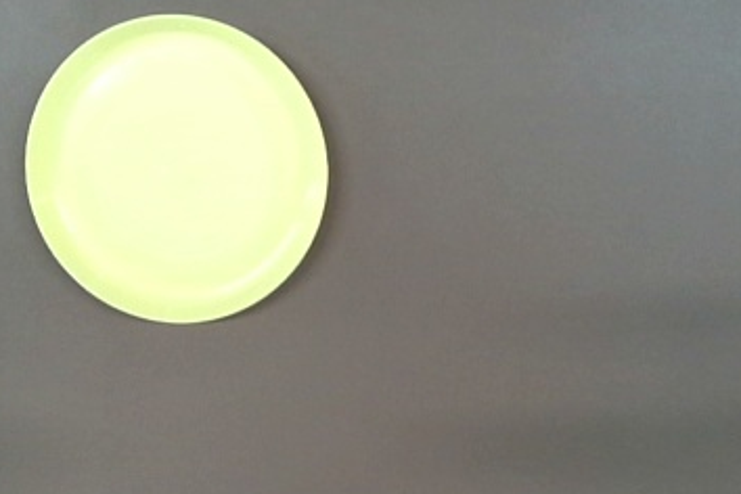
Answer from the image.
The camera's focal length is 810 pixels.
For a 0.34 m opening, is the yellow plate narrow enough? (yes/no)
yes
Give the depth of the yellow plate relative to the camera.
The depth is 0.502 m.
